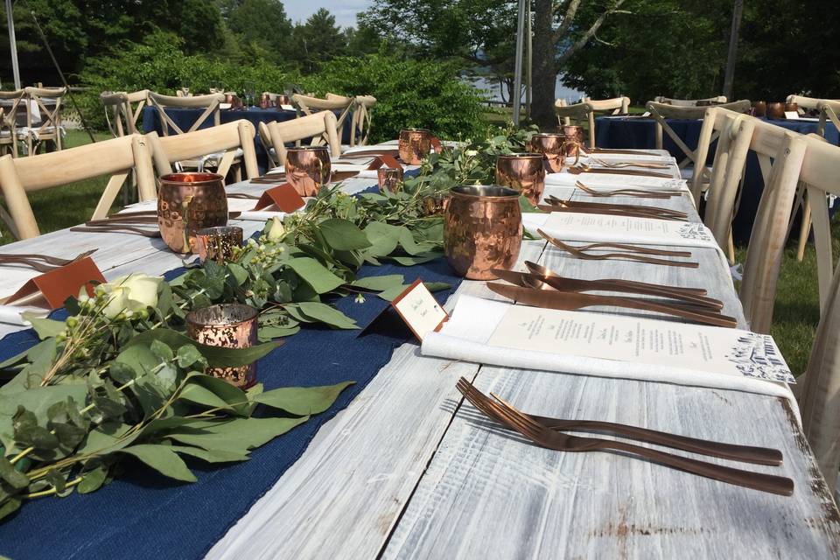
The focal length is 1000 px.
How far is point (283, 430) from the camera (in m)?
0.593
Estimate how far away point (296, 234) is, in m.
0.877
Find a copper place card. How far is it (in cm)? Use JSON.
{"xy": [62, 283], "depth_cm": 81.9}
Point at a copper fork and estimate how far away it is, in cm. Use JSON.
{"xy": [633, 449], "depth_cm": 58.3}
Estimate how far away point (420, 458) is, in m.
0.584
